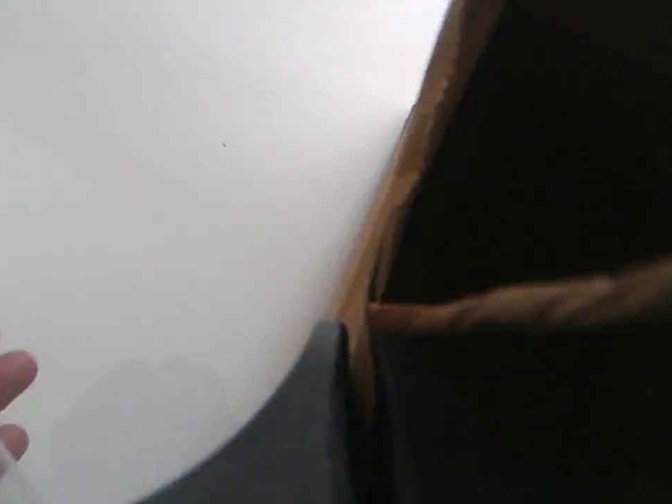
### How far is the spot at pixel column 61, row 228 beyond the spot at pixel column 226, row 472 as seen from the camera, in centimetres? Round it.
26 centimeters.

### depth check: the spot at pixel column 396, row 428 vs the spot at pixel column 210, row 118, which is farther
The spot at pixel column 210, row 118.

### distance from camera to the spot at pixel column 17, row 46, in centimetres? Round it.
34 centimeters.

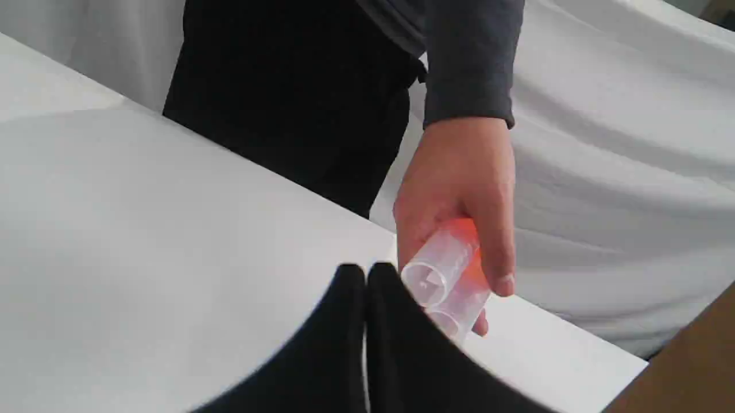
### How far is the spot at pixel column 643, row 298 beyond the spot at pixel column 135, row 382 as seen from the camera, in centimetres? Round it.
117 centimeters.

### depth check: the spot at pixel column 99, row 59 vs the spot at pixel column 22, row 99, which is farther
The spot at pixel column 99, row 59.

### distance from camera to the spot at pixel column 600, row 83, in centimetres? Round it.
120 centimeters.

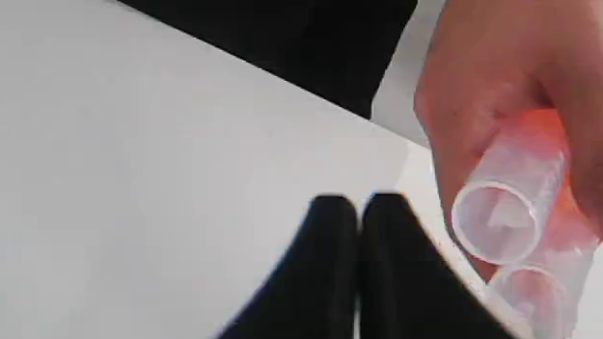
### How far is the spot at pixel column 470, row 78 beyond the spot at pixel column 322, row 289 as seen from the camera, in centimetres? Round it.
23 centimeters.

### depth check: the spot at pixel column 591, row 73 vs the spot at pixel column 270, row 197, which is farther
The spot at pixel column 270, row 197.

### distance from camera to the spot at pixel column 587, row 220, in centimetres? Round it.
30 centimeters.

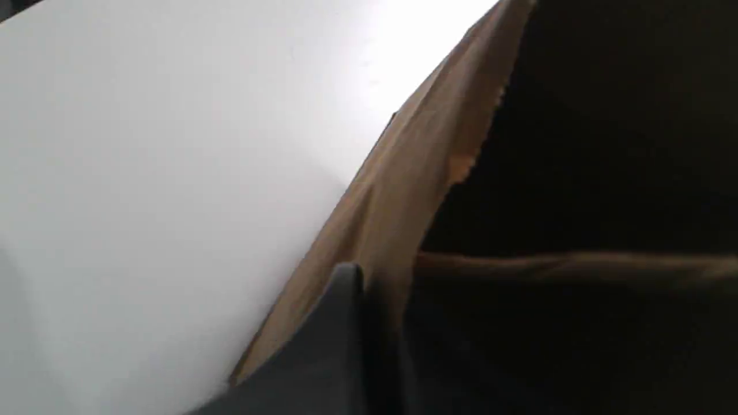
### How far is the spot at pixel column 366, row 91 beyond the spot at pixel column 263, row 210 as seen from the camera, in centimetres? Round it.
8 centimeters.

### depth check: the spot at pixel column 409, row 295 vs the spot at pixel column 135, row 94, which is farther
The spot at pixel column 135, row 94.

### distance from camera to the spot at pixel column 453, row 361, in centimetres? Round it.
8 centimeters.

